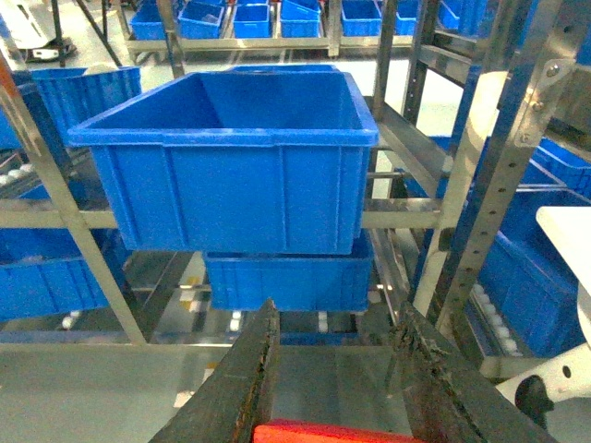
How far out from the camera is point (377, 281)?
3.816 feet

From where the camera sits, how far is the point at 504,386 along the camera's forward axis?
74.1 cm

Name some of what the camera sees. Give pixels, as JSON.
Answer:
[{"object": "magnetic block", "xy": [319, 431]}]

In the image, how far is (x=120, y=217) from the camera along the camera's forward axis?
0.480 m

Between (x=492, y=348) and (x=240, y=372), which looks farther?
(x=492, y=348)

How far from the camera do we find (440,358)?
2.99 inches

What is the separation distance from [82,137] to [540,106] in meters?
0.611

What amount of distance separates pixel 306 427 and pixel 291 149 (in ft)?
1.188

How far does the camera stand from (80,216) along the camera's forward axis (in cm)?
65.0

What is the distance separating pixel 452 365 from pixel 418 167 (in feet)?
2.526

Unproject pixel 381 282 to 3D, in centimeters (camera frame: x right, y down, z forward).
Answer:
(23.8, 15.8, 111.7)

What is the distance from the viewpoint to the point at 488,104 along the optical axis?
0.515 meters

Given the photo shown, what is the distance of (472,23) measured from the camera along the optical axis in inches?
39.77

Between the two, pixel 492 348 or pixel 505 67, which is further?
pixel 492 348

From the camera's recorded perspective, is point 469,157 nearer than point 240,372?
No

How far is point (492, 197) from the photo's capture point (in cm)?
64.7

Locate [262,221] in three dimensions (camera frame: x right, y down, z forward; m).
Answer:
(-0.051, -0.011, 0.472)

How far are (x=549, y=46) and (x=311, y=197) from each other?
0.380 m
